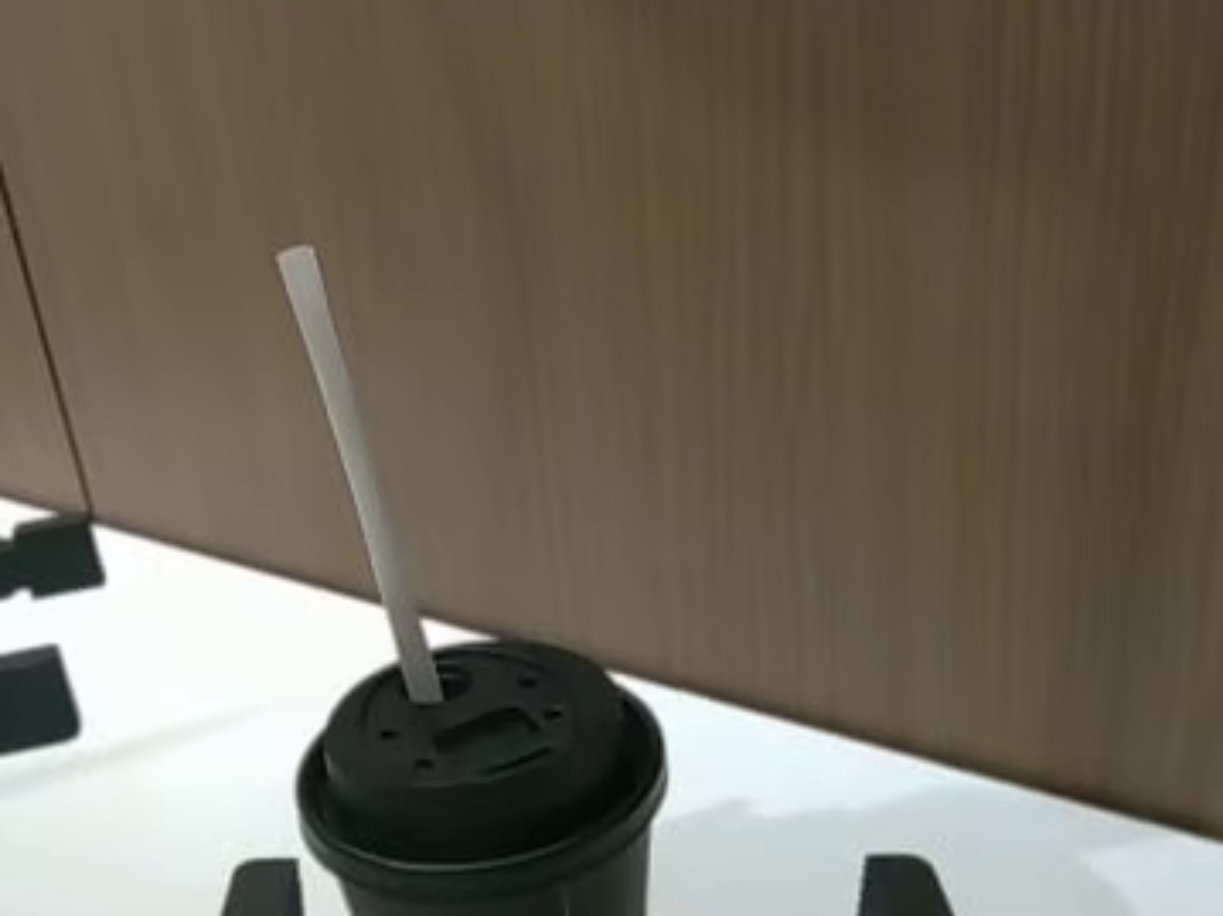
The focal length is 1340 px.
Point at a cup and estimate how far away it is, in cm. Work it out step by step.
Position in the image: (482, 880)
Edge pixels: (309, 849), (644, 891)
Span in the image = √((644 − 309)² + (891 − 849)²) = 338 px
Real span ≈ 7.9 cm
Depth = focal length × real span / span in the image = 1340 × 7.9 / 338 = 31.3 cm
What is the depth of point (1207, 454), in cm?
36.6
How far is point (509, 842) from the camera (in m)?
0.29
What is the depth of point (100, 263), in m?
0.64
